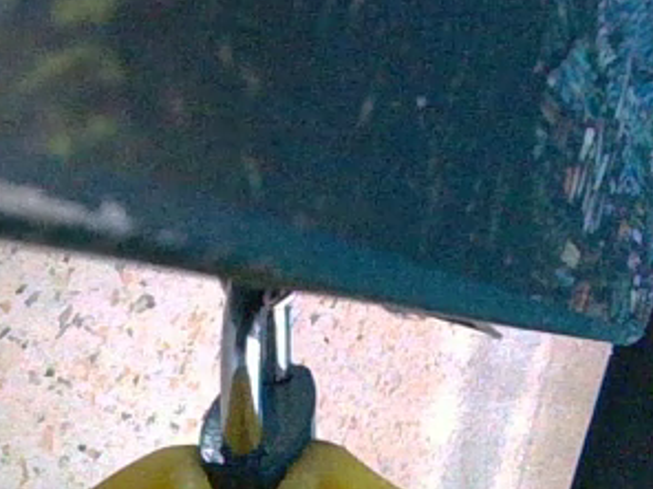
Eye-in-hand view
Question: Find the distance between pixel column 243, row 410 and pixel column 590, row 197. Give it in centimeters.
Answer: 4.5 cm

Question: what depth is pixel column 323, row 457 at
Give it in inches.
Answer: 3.5 in

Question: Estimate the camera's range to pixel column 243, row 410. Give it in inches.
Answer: 3.4 in

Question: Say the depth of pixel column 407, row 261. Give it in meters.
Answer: 0.066 m

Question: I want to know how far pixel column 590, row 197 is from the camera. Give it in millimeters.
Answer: 98 mm

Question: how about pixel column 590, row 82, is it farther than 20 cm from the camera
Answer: no

